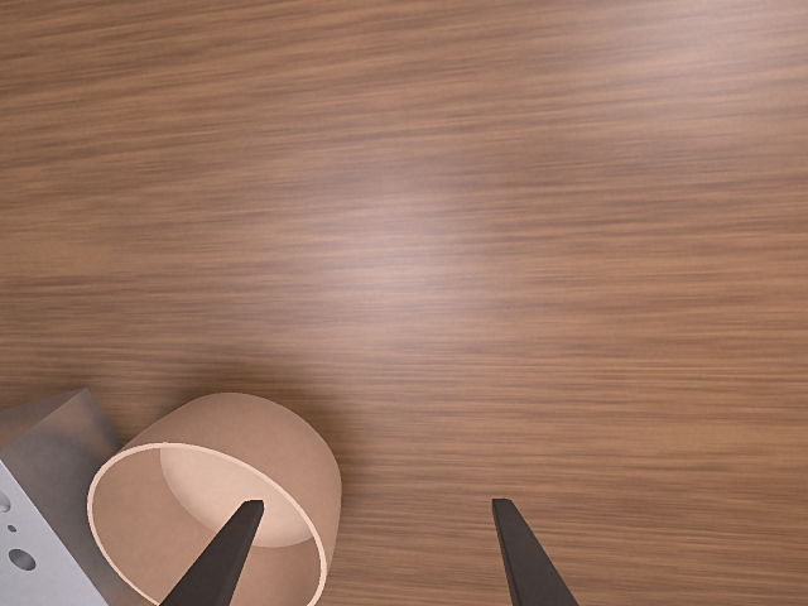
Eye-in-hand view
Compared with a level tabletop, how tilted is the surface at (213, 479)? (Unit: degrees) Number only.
0

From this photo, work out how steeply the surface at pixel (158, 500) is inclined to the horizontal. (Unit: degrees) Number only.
79

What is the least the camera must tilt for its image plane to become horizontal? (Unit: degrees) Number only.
25

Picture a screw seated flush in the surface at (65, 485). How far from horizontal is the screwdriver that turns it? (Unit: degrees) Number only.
0

